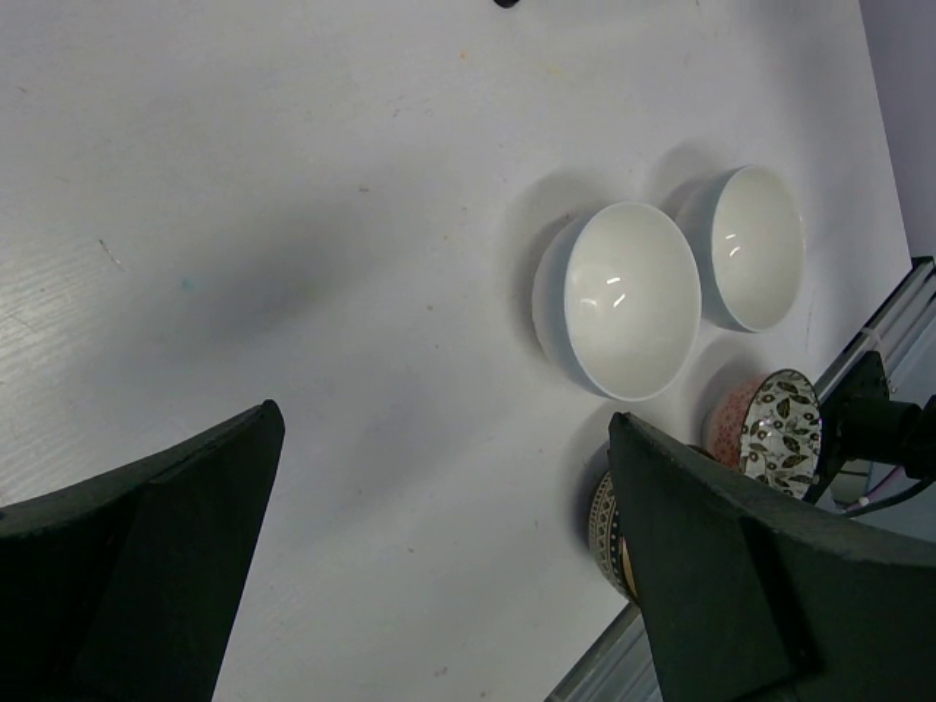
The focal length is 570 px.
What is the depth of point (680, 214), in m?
0.406
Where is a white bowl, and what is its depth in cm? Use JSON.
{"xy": [616, 285], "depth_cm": 38.8}
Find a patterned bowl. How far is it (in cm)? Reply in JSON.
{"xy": [765, 424], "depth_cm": 49.5}
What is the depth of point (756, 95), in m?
0.498
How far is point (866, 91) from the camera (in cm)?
60.3
